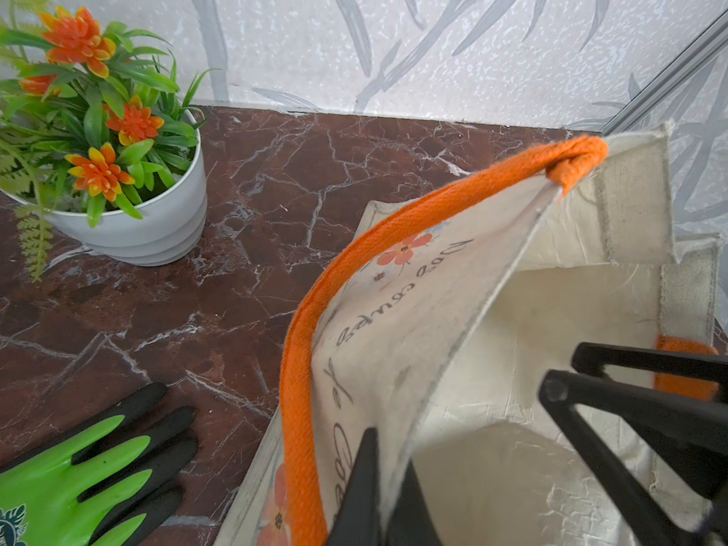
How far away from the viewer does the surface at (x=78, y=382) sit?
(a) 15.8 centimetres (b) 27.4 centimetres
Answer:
b
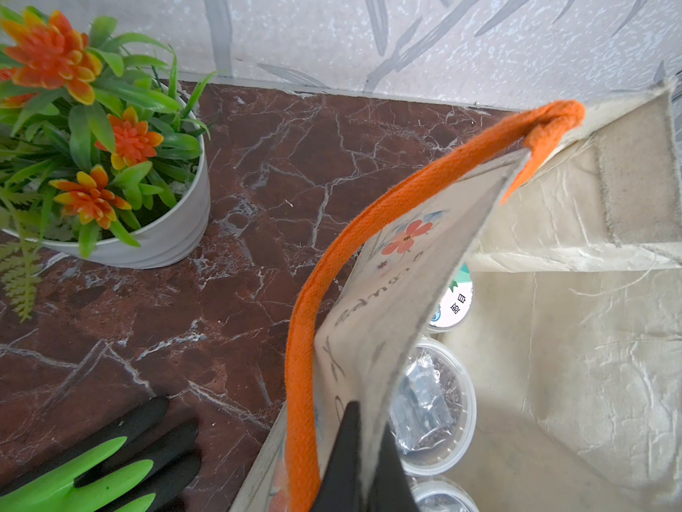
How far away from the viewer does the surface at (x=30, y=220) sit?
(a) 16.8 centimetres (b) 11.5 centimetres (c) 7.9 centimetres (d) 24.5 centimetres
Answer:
a
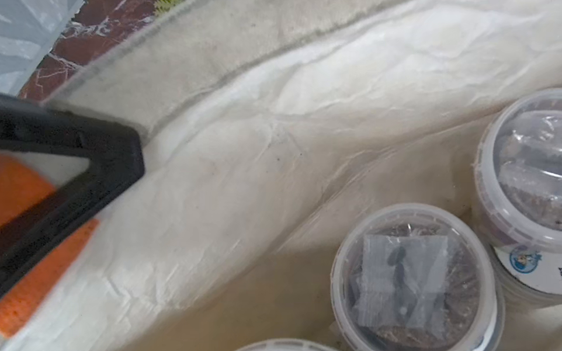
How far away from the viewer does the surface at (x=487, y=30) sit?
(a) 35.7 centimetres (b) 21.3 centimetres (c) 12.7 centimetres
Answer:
c
